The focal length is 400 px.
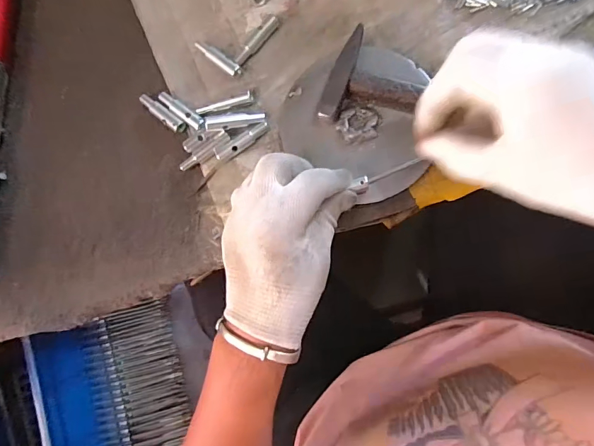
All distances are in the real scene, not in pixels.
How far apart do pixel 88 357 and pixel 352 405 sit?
1.410ft

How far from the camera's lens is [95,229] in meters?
0.582

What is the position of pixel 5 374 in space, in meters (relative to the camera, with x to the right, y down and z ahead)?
(-0.560, 0.290, 0.760)

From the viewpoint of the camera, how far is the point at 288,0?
36.3cm

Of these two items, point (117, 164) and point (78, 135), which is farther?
point (117, 164)

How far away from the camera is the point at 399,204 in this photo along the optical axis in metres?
0.324

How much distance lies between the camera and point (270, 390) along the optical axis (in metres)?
0.280

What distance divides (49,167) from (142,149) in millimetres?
149

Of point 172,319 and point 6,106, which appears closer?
point 6,106

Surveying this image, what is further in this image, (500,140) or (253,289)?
(253,289)

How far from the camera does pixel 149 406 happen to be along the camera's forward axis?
65.9 centimetres

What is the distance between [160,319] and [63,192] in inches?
10.52

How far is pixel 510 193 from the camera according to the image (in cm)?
22.7

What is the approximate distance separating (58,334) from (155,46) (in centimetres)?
42.0

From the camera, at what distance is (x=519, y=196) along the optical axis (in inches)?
8.88

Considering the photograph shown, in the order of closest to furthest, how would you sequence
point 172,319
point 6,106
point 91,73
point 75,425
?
point 6,106 < point 91,73 < point 75,425 < point 172,319

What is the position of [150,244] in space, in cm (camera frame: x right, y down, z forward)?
(-24.3, 3.6, 65.6)

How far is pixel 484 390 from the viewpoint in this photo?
0.262m

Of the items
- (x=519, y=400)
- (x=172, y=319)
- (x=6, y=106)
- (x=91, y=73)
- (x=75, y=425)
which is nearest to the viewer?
(x=519, y=400)

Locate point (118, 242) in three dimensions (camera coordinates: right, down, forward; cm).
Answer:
(-27.8, 3.0, 61.6)

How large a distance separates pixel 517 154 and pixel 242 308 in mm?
193

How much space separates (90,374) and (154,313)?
126 millimetres

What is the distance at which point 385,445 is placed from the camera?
0.849ft
